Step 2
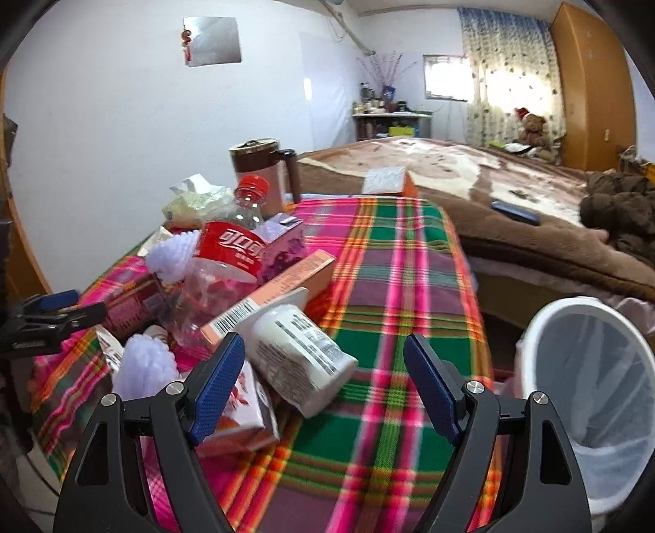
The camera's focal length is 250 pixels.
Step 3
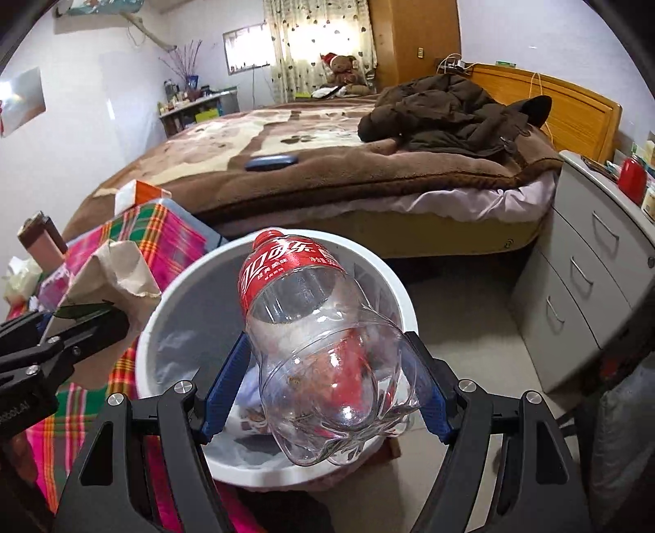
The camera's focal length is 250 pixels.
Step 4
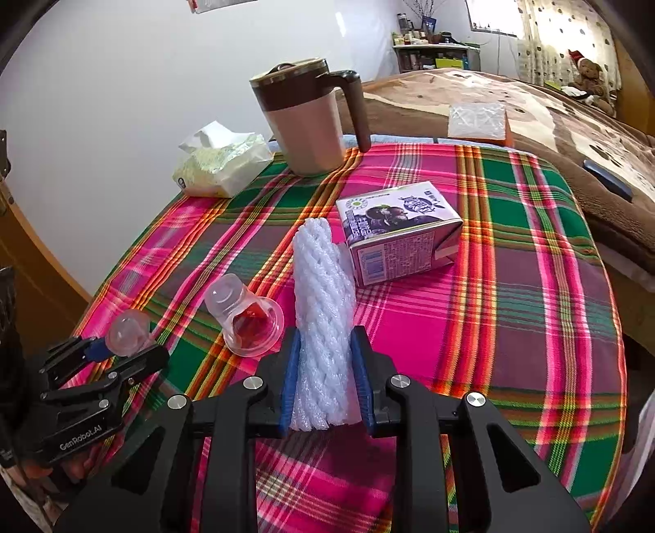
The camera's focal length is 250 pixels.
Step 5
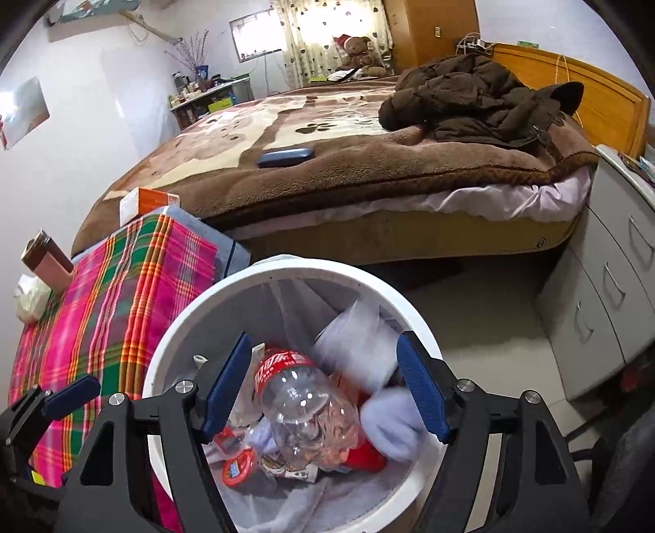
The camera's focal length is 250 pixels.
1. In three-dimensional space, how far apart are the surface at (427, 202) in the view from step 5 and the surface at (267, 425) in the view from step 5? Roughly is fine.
44 cm.
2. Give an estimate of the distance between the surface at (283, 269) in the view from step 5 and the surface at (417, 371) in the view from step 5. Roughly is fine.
16 cm.
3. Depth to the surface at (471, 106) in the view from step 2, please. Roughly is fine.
170 cm.
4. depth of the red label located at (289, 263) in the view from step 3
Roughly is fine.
11 cm.
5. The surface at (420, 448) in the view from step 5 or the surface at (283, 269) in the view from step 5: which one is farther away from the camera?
The surface at (283, 269) in the view from step 5.
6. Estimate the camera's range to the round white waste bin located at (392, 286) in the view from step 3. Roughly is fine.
20 cm.
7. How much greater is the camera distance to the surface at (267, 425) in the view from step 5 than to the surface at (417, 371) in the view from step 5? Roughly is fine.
10 cm.
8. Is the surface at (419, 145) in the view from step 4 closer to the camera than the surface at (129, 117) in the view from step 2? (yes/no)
Yes.
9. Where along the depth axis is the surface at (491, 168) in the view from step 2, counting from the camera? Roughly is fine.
92 cm.
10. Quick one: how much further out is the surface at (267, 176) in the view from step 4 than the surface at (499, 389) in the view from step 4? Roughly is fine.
22 cm.
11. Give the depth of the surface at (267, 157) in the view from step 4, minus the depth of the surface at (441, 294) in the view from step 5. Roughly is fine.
-40 cm.
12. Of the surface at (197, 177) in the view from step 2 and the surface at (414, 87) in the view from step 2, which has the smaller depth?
The surface at (197, 177) in the view from step 2.
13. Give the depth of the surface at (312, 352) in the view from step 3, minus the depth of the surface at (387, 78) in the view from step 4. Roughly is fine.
-68 cm.
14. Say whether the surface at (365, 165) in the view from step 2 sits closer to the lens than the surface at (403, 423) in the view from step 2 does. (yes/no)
No.
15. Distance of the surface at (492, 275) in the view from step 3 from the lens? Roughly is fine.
81 cm.
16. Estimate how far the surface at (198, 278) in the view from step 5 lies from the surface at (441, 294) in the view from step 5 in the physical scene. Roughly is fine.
67 cm.
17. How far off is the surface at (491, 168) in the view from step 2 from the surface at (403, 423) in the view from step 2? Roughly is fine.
123 cm.
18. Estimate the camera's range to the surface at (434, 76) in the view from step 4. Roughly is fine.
82 cm.
